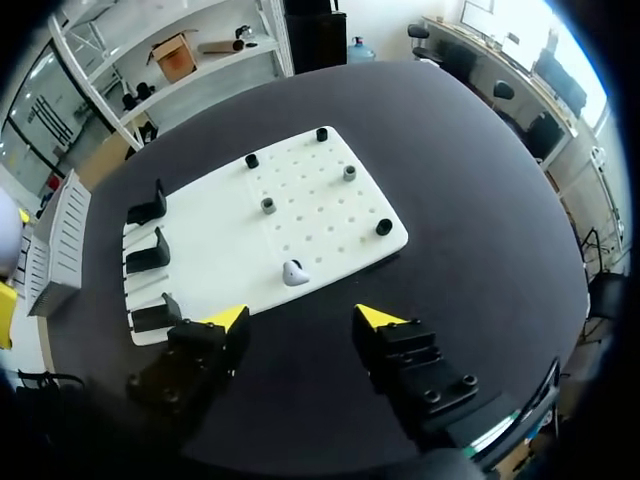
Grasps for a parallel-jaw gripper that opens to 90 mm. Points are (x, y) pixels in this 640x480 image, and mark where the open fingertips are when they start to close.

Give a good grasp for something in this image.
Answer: [[282, 298], [314, 264]]

